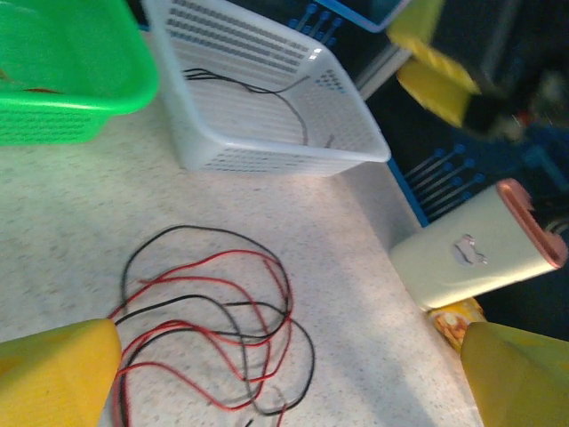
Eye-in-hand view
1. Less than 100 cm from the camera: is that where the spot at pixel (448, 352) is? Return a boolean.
True
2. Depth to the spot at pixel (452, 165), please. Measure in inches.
28.6
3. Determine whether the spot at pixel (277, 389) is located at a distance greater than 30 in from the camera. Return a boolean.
False
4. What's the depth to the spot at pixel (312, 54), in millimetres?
614
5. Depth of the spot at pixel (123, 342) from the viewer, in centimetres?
29.0
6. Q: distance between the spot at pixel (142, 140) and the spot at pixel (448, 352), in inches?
21.5
